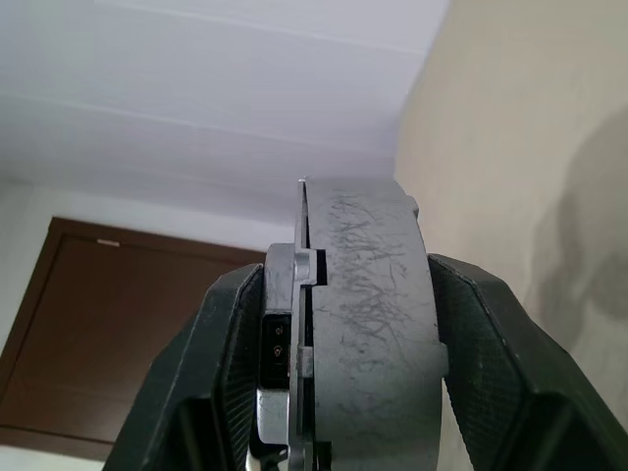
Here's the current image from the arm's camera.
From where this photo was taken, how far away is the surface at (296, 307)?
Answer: 81 mm.
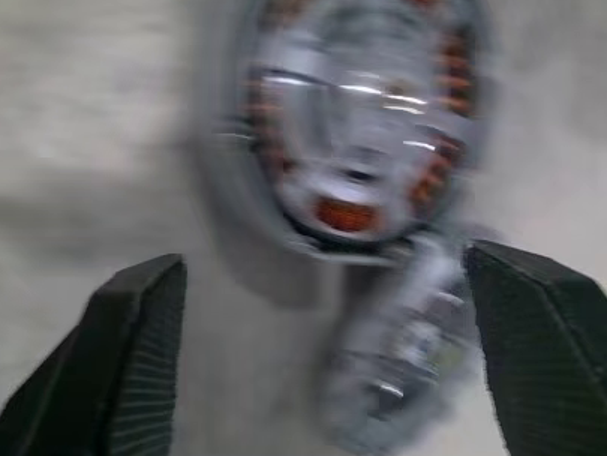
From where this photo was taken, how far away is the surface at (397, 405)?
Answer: 153 mm.
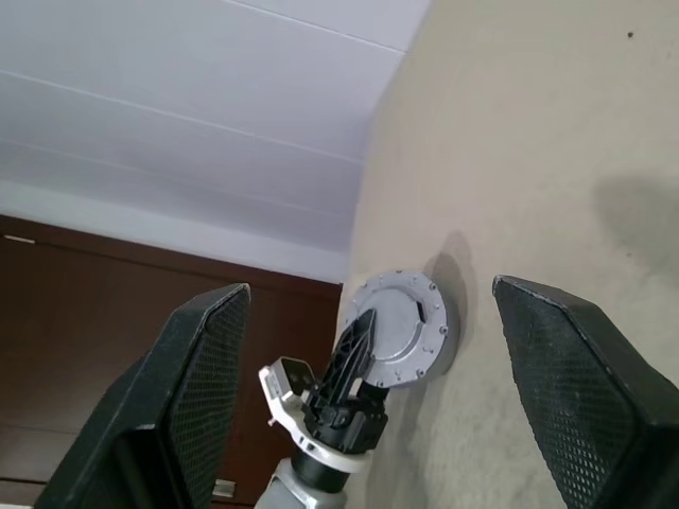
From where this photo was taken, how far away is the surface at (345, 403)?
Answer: 308 mm.
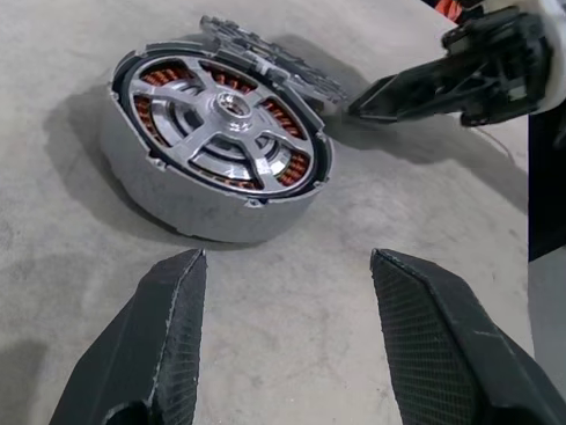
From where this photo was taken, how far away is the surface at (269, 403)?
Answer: 139 mm.
